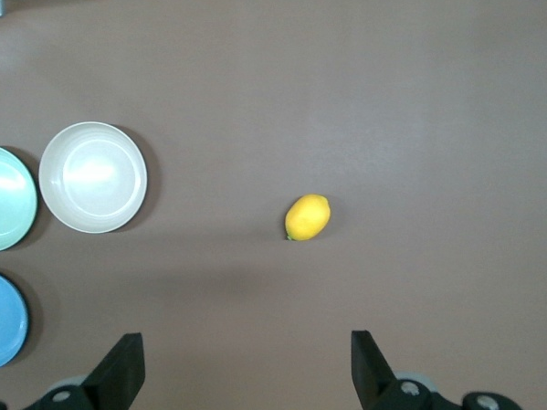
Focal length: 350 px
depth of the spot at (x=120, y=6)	24.7 in
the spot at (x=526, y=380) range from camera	24.6 in
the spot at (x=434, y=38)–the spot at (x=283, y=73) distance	10.3 in
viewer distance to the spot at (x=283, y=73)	24.3 in
